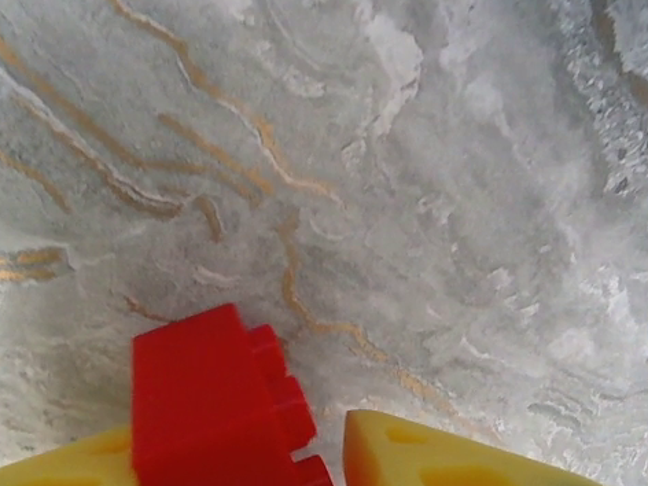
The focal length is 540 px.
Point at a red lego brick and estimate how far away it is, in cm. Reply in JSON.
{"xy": [221, 416], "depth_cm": 6.9}
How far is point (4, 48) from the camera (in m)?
0.08
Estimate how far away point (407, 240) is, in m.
0.10
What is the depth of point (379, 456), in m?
0.07
